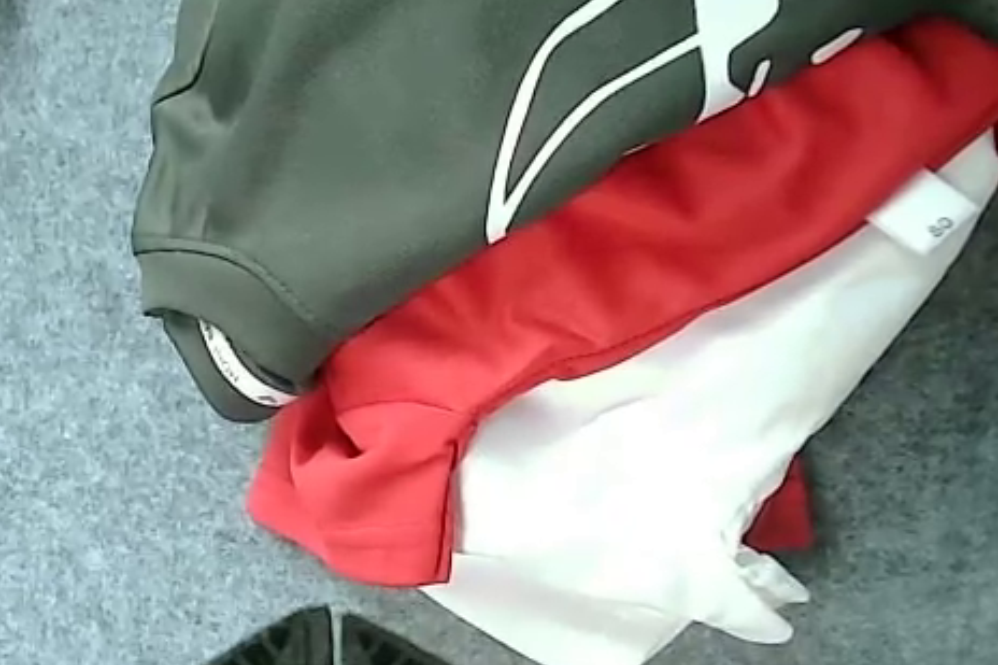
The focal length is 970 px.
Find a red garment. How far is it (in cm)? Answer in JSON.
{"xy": [715, 211], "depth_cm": 22.0}
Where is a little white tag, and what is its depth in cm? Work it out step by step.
Pixel: (930, 209)
Edges: (902, 189), (945, 237)
Size in the image = sqrt((945 - 902)**2 + (237 - 189)**2) = 64 px
Actual size ~ 1.4 cm
Depth = focal length * actual size / size in the image = 970 * 1.4 / 64 = 21.2 cm
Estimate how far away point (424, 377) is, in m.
0.24
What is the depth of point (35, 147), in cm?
36.3
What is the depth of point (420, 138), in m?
0.23
